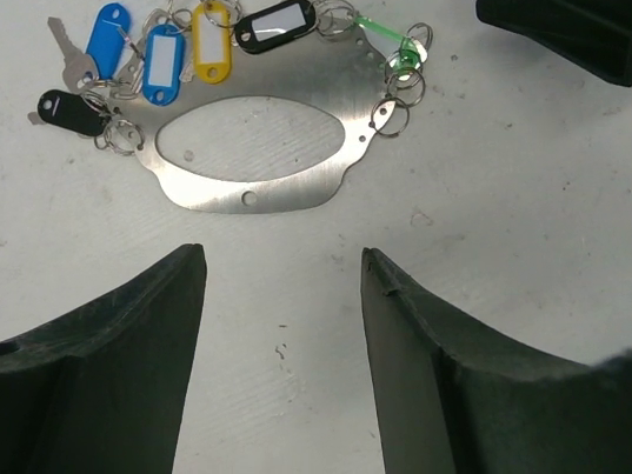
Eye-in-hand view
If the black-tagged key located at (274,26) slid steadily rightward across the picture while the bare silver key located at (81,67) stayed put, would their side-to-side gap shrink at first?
No.
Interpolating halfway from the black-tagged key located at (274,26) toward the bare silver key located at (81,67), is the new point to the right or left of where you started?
Left.
